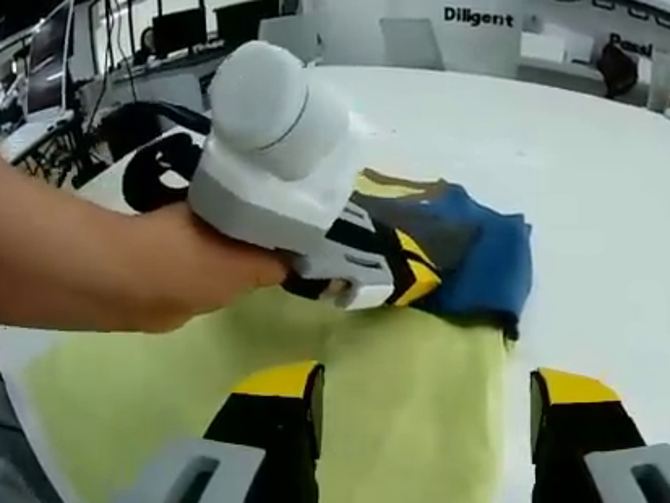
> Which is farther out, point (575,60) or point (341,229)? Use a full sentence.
Of point (575,60) and point (341,229), the one farther from the camera is point (575,60).
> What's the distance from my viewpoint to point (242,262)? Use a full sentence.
Point (242,262) is at a depth of 15.2 cm.
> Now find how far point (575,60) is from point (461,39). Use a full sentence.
Point (575,60) lies at a distance from point (461,39) of about 89.0 cm.
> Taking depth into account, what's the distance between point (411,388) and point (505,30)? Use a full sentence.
distance from point (411,388) to point (505,30) is roughly 262.9 cm
